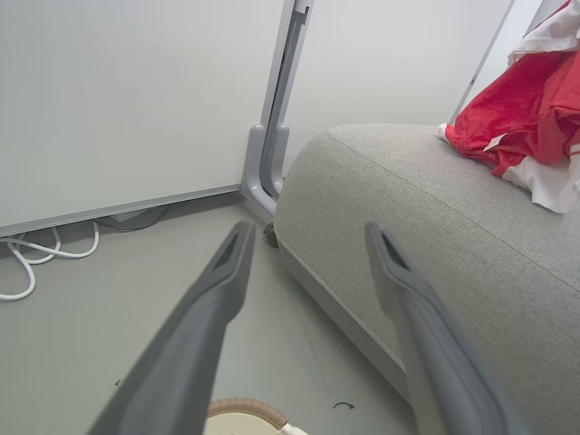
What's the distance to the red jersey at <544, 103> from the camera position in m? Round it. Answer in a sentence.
From the viewpoint of this photo, the red jersey at <544, 103> is 0.33 m away.
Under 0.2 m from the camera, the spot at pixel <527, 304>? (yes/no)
no
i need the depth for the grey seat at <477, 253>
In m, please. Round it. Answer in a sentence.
In camera coordinates, the grey seat at <477, 253> has a depth of 0.30 m.
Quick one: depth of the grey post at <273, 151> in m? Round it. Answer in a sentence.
From the lens, the grey post at <273, 151> is about 0.77 m away.
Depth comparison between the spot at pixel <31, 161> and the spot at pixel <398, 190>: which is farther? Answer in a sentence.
Between the spot at pixel <31, 161> and the spot at pixel <398, 190>, the object deeper in the scene is the spot at pixel <31, 161>.
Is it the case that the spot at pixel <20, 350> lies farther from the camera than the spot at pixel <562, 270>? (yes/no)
yes
